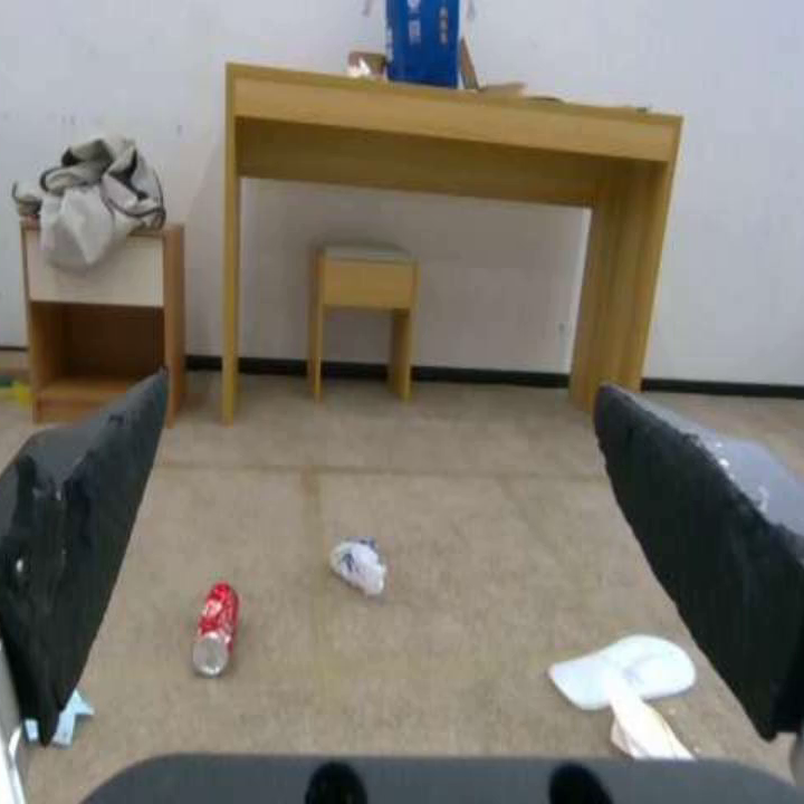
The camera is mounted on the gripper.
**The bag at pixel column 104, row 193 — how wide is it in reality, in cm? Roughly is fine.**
32

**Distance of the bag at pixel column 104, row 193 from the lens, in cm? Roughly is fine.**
151

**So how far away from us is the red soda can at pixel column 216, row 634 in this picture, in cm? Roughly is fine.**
88

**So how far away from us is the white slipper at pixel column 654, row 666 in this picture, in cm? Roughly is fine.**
94

